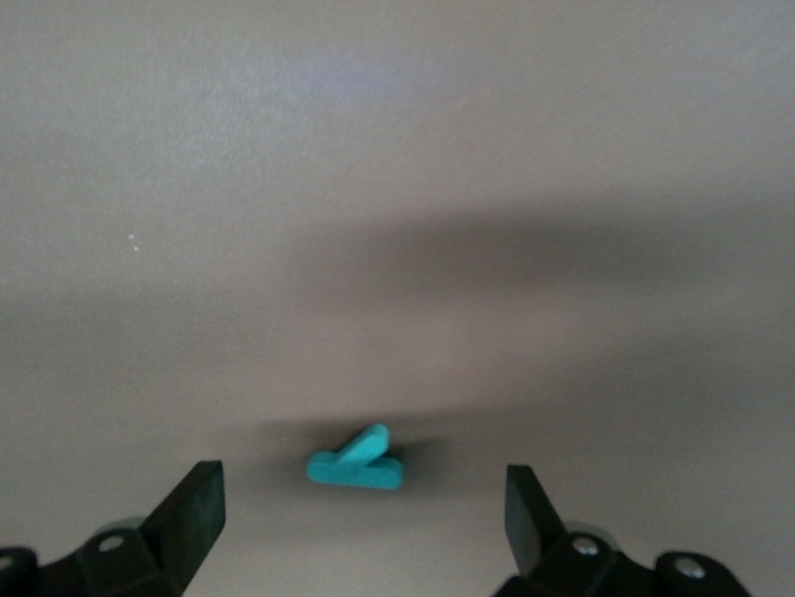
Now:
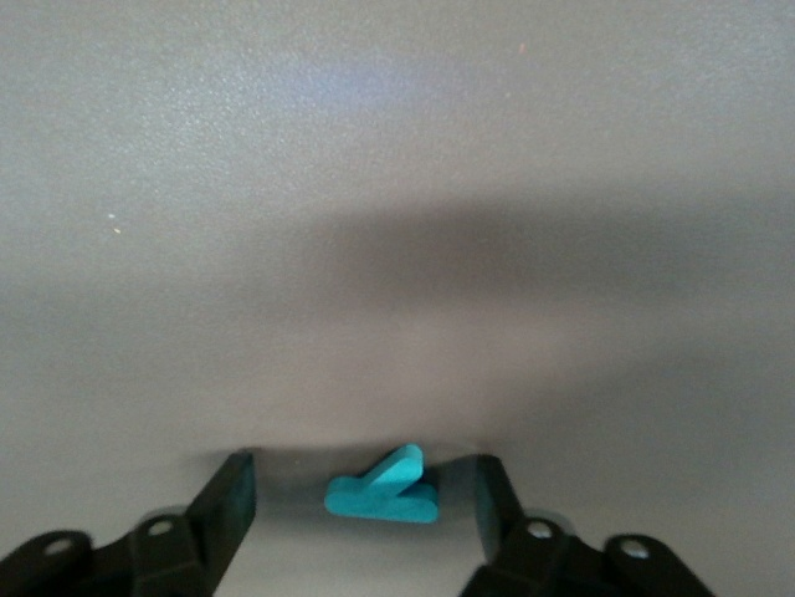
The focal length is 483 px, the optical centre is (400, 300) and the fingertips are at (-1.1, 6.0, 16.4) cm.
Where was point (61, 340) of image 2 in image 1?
[88, 338]
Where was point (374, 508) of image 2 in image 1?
[347, 476]
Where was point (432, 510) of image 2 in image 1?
[396, 478]
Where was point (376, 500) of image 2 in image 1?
[348, 470]
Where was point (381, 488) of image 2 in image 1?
[353, 460]
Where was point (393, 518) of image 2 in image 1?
[362, 484]
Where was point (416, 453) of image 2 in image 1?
[383, 431]
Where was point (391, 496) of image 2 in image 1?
[361, 467]
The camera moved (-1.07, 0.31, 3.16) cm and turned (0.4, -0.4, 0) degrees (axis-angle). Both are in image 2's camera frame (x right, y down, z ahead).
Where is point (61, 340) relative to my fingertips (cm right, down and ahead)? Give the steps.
Match in image 1: (88, 338)
Lens distortion: small
Without the rotation = (88, 338) rotated by (-0.4, 0.4, 0) degrees = (93, 341)
Disparity in x = 93 - 61 = 32 px
Pixels from centre = 93 - 400 = -307 px
Depth = (focal length * move right - pixels from centre * move ahead) / disparity = (483 * (-1.07) - (-307) * 3.16) / 32 = (-516.81 - (-970.12)) / 32 = 453.31 / 32 = 14.2 cm
Right of the camera = (x - centre x) * depth / focal length = (61 - 400) * 14.2 / 483 = -10.0 cm
Down from the camera = (y - centre y) * depth / focal length = (340 - 300) * 14.2 / 483 = 1.2 cm
From the fingertips = (right, down, depth) - fingertips = (-10.0, 1.2, 14.2) - (-1.1, 6.0, 16.4) = (-8.9, -4.8, -2.2) cm
Between the fingers? no
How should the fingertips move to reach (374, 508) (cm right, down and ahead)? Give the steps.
Match in image 1: (347, 476)
Lens distortion: small
Without the rotation = (347, 476) rotated by (-0.4, 0.4, 0) degrees = (350, 480)
Disparity in y = 480 - 508 = -28 px
Pixels from centre = 480 - 300 = 180 px
Depth = (focal length * move down - pixels from centre * move ahead) / disparity = (483 * 0.31 - 180 * 3.16) / (-28) = (149.73 - 568.8) / (-28) = -419.07 / (-28) = 15.0 cm
Right of the camera = (x - centre x) * depth / focal length = (374 - 400) * 15.0 / 483 = -0.8 cm
Down from the camera = (y - centre y) * depth / focal length = (508 - 300) * 15.0 / 483 = 6.5 cm
From the fingertips = (right, down, depth) - fingertips = (-0.8, 6.5, 15.0) - (-1.1, 6.0, 16.4) = (0.3, 0.5, -1.4) cm
Between the fingers? yes
